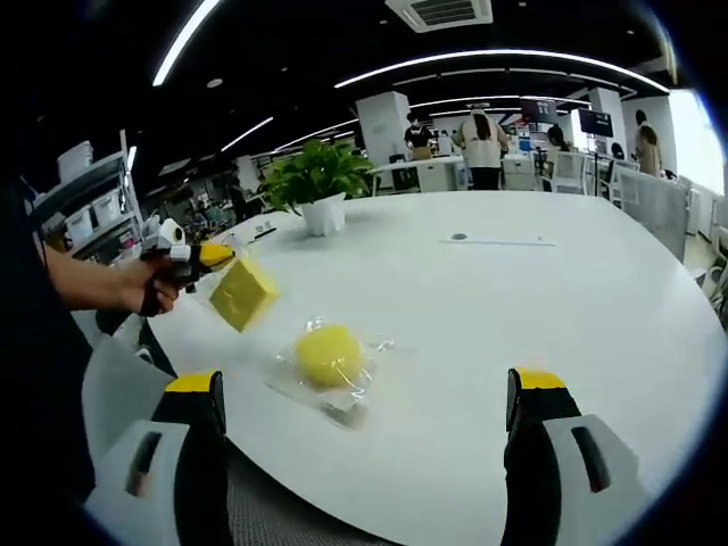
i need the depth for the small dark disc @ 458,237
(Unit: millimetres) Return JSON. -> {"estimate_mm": 565}
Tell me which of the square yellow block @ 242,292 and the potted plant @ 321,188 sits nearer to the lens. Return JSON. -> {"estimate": "square yellow block"}
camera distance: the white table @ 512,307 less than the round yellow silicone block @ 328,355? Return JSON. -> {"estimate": false}
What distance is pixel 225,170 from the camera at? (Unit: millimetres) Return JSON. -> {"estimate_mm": 5356}
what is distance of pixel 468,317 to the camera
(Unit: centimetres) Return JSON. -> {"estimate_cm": 31.8}
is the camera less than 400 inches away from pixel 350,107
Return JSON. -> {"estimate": true}
